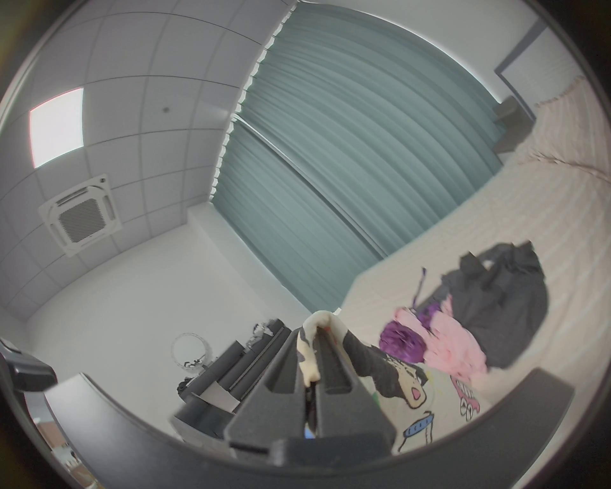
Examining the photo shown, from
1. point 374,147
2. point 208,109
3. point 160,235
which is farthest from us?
point 160,235

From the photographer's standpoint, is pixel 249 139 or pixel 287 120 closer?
pixel 287 120

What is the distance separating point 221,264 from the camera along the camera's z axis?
249.4 centimetres

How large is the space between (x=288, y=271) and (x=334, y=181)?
1488 mm

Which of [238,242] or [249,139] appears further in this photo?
[238,242]

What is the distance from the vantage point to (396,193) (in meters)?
1.286

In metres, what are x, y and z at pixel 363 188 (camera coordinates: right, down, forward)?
(0.538, -0.514, 1.424)

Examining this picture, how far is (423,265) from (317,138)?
1.413m

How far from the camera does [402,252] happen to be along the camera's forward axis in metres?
1.140

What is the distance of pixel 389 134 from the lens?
1.107m

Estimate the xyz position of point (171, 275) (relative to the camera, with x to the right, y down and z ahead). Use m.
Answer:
(-2.047, 0.473, 2.065)

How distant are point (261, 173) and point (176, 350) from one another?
255.6cm

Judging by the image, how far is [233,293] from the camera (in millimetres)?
2437

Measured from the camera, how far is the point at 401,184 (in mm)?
1235

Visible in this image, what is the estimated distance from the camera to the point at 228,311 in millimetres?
2250

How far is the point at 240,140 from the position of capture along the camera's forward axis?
188.8 centimetres

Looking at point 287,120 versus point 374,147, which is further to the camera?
point 287,120

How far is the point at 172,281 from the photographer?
2026mm

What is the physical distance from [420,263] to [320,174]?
1216 millimetres

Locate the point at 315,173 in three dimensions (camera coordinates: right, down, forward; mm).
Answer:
(108, -721, 1582)

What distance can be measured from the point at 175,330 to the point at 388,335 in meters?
2.510

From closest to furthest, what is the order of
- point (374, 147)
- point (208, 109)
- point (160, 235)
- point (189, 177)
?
point (374, 147) < point (208, 109) < point (189, 177) < point (160, 235)

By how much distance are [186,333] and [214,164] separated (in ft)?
8.275
